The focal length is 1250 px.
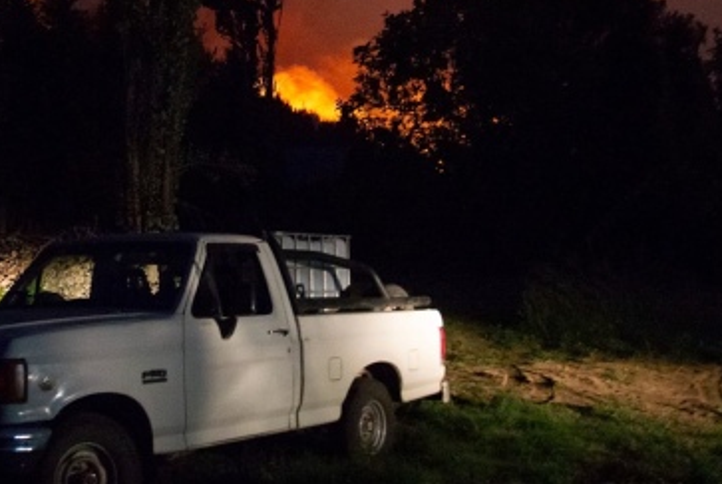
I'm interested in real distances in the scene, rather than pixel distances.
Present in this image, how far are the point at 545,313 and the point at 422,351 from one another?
886cm

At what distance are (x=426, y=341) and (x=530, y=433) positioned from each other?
146 centimetres

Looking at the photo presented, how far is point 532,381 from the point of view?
1499 cm

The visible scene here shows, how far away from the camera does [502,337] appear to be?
1928 centimetres

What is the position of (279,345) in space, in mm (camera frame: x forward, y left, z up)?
(8630, 561, -703)

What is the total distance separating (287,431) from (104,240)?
1.83 m

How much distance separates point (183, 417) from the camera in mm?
7737

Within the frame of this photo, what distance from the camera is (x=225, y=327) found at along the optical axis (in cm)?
804

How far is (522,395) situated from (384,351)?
14.0 feet

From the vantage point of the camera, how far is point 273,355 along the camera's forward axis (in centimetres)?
856

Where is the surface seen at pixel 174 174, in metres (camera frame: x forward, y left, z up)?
(16.07, 2.41, 0.86)

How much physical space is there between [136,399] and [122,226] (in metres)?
8.93

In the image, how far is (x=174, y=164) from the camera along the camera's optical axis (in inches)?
631

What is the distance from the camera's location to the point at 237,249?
8.57 meters

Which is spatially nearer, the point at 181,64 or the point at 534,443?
the point at 534,443

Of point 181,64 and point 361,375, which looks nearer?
point 361,375

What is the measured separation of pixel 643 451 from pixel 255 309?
3.99 metres

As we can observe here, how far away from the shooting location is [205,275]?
8080 millimetres

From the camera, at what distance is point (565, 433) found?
37.9 ft

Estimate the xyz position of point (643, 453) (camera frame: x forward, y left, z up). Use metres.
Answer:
(10.76, -2.26, -1.69)
